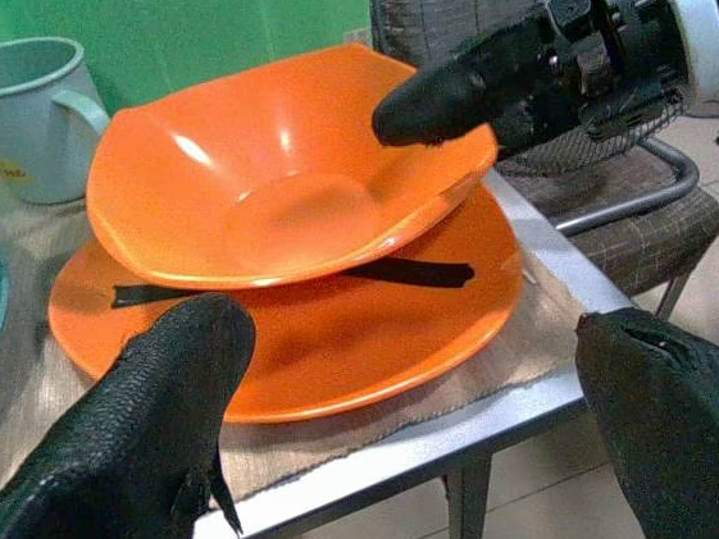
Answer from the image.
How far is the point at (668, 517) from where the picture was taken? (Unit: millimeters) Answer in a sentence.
The point at (668, 517) is at a depth of 71 millimeters.
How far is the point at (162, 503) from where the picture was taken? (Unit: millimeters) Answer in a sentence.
The point at (162, 503) is at a depth of 65 millimeters.
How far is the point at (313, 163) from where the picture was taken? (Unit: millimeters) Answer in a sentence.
The point at (313, 163) is at a depth of 320 millimeters.
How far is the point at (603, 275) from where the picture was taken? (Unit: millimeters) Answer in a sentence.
The point at (603, 275) is at a depth of 248 millimeters.
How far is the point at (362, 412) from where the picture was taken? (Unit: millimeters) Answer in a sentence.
The point at (362, 412) is at a depth of 215 millimeters.
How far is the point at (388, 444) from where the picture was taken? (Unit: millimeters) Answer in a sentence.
The point at (388, 444) is at a depth of 208 millimeters.
